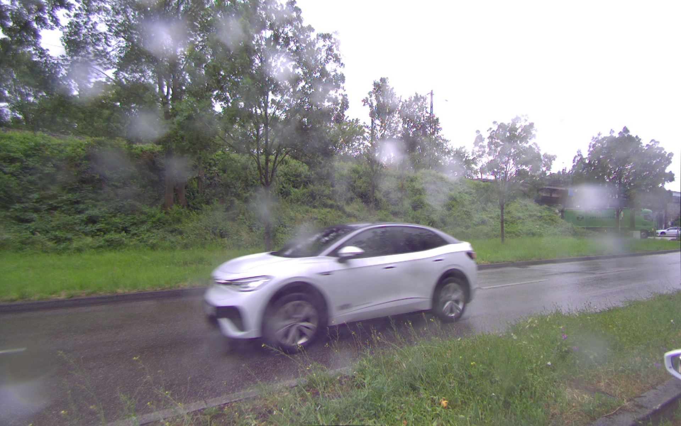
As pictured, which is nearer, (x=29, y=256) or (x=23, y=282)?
(x=23, y=282)

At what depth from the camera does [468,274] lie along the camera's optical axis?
5951mm

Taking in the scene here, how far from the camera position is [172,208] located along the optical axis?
16.8 meters

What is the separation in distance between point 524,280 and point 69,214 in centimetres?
1723

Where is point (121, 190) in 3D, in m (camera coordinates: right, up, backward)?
(-10.49, 1.14, -16.55)

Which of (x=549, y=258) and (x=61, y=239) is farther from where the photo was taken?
(x=549, y=258)

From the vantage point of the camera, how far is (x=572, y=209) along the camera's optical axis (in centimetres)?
4695

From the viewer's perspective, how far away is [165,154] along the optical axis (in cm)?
1706

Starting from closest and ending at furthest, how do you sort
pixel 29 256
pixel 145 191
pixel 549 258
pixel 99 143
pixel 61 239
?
pixel 29 256 < pixel 61 239 < pixel 549 258 < pixel 145 191 < pixel 99 143

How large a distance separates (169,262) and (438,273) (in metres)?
9.01

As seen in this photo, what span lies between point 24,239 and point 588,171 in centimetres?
3719

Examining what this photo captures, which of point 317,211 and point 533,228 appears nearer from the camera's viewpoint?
point 317,211

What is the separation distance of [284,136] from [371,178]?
395 inches

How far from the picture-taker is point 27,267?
9.03 m

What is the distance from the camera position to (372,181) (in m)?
23.5

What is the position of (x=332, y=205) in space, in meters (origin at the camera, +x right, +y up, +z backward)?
(-0.69, 0.60, -22.06)

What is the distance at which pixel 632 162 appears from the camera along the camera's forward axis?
1032 inches

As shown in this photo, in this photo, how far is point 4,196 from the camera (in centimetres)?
1408

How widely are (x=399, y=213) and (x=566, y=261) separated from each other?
10.3m

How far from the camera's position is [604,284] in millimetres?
8890

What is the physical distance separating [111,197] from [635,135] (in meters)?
37.1

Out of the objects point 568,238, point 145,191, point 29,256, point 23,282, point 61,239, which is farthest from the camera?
point 568,238

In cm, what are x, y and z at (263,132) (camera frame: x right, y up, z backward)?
(-307, 304, -1339)
